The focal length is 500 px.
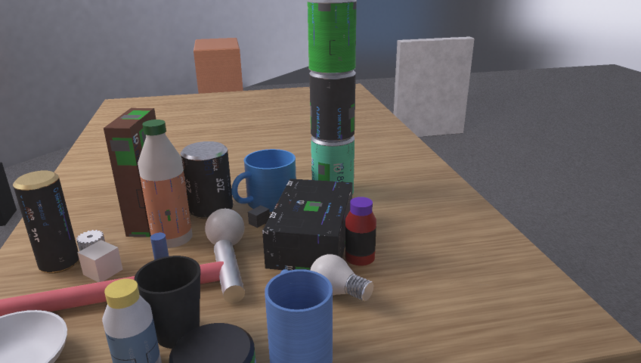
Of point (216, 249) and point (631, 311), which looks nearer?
point (216, 249)

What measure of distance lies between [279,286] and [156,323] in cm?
13.9

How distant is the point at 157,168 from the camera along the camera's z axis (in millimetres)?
683

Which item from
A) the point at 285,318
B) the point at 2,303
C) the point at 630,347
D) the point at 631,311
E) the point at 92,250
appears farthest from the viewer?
the point at 631,311

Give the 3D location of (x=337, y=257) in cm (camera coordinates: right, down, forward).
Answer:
(2.1, 9.5, 62.3)

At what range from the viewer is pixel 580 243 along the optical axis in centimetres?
236.2

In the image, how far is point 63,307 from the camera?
0.605 metres

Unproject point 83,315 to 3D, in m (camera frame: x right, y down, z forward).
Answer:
(-0.287, 0.162, 0.604)

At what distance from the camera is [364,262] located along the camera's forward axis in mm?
689

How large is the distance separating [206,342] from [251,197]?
13.74 inches

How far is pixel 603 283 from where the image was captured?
82.22 inches

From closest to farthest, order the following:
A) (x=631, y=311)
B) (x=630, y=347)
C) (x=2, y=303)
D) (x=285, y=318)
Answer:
1. (x=285, y=318)
2. (x=630, y=347)
3. (x=2, y=303)
4. (x=631, y=311)

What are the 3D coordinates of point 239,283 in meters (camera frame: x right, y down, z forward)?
(-0.101, 0.126, 0.619)

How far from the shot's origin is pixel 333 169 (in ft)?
2.726

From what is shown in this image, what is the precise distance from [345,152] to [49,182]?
1.416 ft

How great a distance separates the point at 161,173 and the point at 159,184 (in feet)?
0.053

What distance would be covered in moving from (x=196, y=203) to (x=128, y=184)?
11.4 cm

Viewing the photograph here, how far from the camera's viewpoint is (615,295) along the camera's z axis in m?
2.016

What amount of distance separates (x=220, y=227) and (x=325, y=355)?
27.0 cm

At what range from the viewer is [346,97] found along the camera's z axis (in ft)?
2.579

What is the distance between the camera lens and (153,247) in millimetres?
684

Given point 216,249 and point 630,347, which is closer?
point 630,347
